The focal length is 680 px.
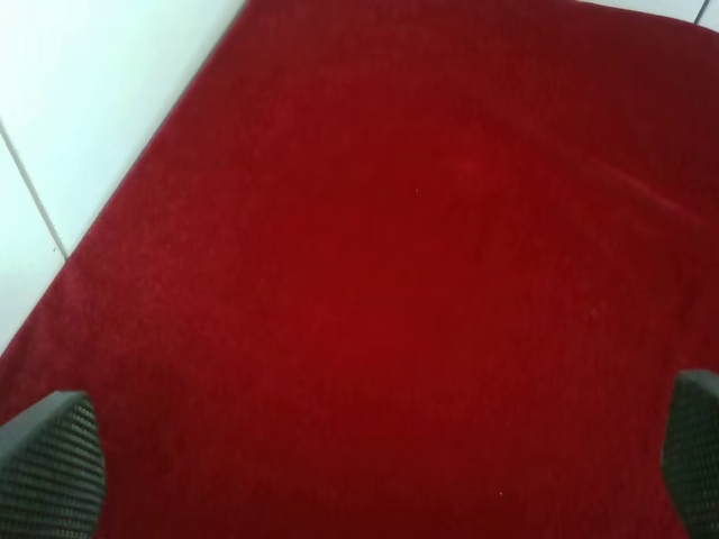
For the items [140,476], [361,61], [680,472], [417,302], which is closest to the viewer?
[680,472]

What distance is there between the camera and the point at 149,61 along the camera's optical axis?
46.7cm

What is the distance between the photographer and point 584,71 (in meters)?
0.550

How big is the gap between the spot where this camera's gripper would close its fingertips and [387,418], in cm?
26.4

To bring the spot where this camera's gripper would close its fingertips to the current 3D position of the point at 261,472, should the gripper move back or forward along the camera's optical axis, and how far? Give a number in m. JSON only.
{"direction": "forward", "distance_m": 0.238}

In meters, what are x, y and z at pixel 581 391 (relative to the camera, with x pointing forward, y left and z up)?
(0.397, -0.126, -0.069)

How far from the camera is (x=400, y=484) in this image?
36.0 centimetres

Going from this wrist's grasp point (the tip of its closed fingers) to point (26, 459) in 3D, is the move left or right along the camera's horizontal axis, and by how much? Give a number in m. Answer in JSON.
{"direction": "left", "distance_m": 0.050}

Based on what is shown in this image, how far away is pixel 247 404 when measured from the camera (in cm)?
37.7

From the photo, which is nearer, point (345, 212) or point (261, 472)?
point (261, 472)

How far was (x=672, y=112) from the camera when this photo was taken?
53.1cm

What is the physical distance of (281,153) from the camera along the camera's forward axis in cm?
48.0

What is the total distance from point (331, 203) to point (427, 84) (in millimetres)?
140

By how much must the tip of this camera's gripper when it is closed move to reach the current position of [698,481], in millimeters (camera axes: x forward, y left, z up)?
(-10, -49, -5)

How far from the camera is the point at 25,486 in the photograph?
3.77 inches

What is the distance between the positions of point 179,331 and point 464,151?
23.7 centimetres

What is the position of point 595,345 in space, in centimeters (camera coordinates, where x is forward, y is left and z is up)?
(41.4, -14.0, -4.5)

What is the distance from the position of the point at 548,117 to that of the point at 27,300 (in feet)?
1.242

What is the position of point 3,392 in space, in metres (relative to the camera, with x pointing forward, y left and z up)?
(0.371, 0.193, -0.065)

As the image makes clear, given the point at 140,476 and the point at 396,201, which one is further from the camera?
the point at 396,201

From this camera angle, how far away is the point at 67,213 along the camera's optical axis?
41.9cm

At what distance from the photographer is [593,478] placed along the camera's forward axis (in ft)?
1.210

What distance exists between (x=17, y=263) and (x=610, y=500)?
34.8 cm

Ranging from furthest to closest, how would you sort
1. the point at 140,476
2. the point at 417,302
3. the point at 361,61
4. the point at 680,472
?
the point at 361,61, the point at 417,302, the point at 140,476, the point at 680,472

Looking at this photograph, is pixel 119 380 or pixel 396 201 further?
pixel 396 201

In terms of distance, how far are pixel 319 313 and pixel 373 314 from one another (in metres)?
0.033

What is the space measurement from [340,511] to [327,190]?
0.212 metres
